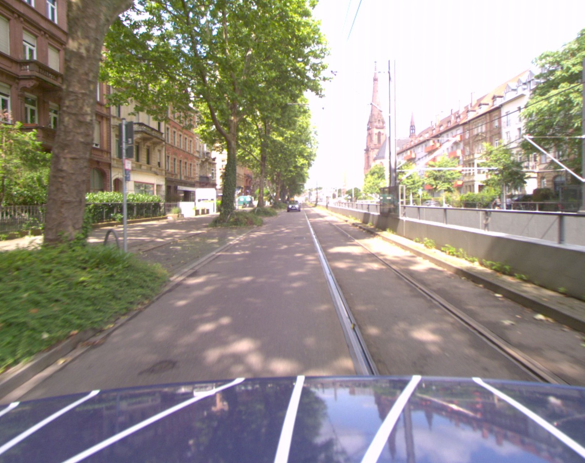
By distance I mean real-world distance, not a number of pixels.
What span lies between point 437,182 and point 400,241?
41611mm

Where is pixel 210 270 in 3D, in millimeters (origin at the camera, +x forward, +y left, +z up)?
(8554, 2000, -920)

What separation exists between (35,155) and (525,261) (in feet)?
51.5

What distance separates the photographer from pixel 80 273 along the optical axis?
17.5 feet

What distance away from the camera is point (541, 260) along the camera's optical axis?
5.04 meters

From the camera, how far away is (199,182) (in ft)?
178

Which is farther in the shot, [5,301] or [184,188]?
[184,188]

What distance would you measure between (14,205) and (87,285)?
12.3m

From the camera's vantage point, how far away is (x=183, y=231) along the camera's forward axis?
17.5 meters

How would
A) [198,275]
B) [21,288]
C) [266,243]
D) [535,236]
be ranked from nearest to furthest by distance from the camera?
[21,288], [198,275], [266,243], [535,236]

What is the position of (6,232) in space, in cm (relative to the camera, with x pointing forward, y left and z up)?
(1323, 1070, 1)

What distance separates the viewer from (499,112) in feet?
164

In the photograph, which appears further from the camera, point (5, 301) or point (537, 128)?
point (537, 128)

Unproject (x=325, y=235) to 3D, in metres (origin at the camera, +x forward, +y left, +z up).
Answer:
(15.71, -1.53, -0.13)

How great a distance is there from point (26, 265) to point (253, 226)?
51.4 ft

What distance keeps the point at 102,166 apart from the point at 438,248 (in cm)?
2758

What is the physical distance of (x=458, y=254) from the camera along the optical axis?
779 centimetres

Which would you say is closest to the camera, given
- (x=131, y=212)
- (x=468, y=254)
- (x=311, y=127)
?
(x=468, y=254)

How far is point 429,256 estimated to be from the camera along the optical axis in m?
8.80

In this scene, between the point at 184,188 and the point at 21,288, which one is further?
the point at 184,188

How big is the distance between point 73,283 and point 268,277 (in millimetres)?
3639

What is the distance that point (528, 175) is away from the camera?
34642 millimetres

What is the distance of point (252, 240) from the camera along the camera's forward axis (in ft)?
47.0
